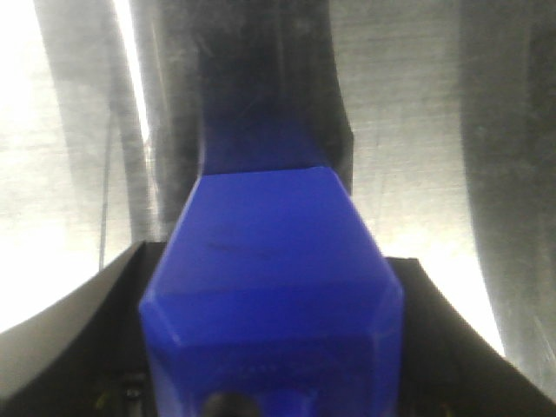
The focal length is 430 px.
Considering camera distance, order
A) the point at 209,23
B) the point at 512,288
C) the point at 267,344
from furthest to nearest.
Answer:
1. the point at 512,288
2. the point at 209,23
3. the point at 267,344

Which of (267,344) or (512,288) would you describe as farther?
(512,288)

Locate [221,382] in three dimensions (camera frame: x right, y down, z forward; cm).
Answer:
(-0.7, 3.0, 6.7)

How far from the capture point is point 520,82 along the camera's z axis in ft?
0.417

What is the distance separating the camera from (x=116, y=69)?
12.7 cm

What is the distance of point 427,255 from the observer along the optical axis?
0.146 m

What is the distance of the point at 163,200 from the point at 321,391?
0.088 metres

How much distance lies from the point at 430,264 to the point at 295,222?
72 millimetres

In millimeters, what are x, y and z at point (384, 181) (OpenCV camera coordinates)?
(36, -2, 137)

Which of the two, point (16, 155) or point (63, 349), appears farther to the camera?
point (16, 155)

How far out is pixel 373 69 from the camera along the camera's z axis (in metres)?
0.125

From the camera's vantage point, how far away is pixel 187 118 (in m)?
0.130

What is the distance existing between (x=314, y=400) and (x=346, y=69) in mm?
90

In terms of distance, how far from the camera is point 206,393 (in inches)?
2.68

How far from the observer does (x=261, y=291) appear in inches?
2.77

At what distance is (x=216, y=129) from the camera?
0.432ft

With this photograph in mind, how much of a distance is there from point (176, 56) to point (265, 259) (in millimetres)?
72

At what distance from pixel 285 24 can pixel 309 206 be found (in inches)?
2.09

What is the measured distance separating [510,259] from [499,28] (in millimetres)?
75

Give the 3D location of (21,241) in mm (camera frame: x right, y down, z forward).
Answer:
(-83, 18, 144)

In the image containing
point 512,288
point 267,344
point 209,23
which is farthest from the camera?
point 512,288

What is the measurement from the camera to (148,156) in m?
0.135

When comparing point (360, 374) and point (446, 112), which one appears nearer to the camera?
point (360, 374)
